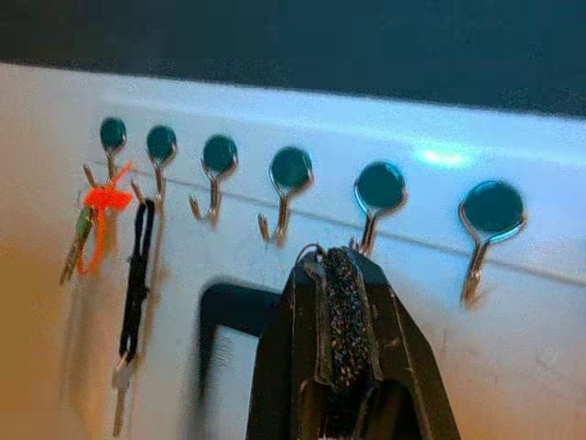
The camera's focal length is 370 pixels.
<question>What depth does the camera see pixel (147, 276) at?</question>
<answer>18.8 cm</answer>
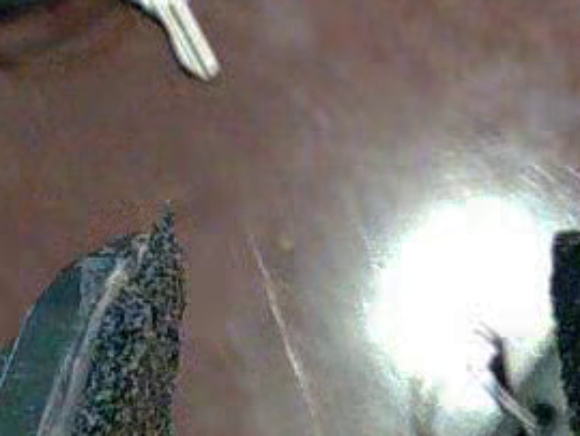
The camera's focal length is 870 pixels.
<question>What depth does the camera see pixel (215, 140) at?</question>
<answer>18.8 cm</answer>
